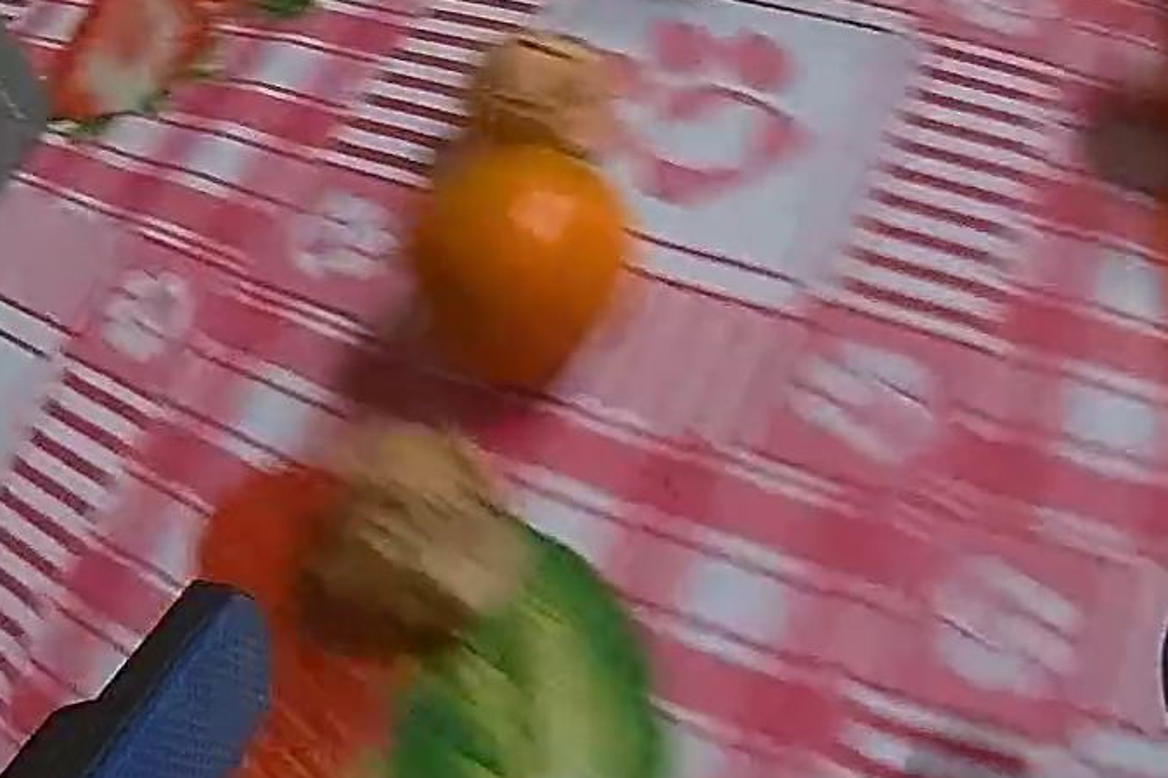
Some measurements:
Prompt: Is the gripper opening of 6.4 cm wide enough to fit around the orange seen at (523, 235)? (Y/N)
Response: Y

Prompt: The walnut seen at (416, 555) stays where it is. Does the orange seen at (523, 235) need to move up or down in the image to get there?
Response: down

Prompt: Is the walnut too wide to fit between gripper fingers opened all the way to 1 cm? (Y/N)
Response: Y

